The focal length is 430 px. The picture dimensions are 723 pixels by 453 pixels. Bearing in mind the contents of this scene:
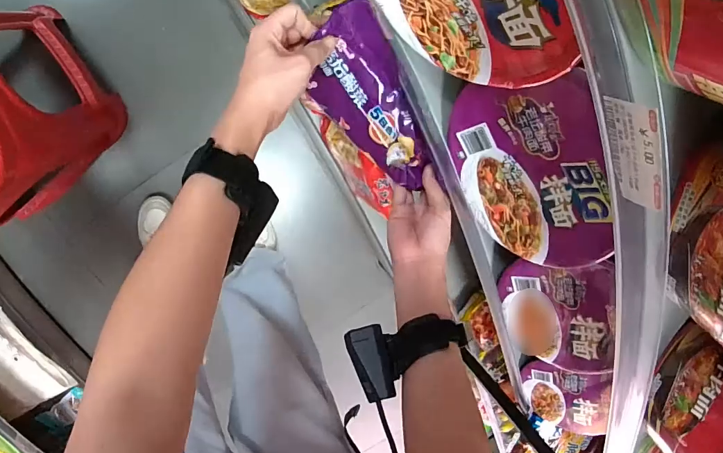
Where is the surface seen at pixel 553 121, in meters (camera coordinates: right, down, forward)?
(0.153, -0.081, 0.305)

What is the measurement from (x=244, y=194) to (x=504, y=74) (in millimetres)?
214

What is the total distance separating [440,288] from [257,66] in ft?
0.841

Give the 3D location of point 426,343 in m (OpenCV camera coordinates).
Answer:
(0.061, 0.106, 0.380)

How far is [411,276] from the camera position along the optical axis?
409 millimetres

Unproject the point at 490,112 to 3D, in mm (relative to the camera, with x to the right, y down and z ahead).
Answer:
(110, -94, 338)

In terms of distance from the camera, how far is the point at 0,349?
2.112 feet

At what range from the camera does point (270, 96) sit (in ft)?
0.989

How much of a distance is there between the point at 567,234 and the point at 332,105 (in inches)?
9.92

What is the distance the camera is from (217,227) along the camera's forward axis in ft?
0.846

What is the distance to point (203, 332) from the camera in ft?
0.784

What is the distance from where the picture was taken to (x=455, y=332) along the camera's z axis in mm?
381

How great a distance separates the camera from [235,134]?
28.2cm

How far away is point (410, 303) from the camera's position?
15.78 inches

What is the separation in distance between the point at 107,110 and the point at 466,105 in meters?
0.710

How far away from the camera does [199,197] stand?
25.3cm
